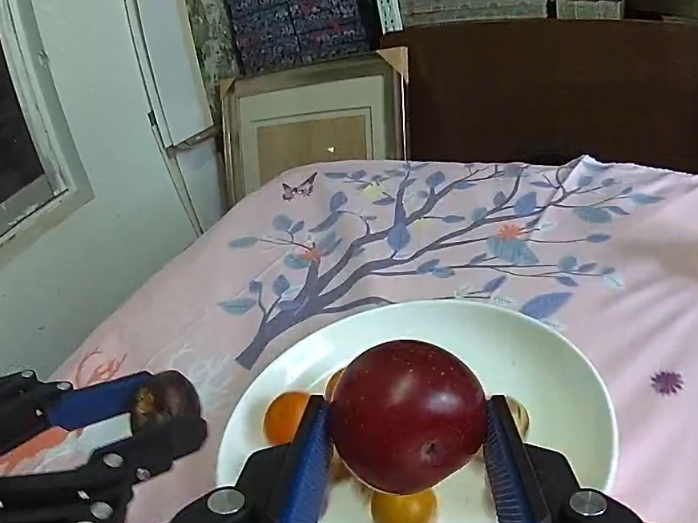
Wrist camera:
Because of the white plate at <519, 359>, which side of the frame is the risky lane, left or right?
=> right
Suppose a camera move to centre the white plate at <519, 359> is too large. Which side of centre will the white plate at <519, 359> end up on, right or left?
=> left
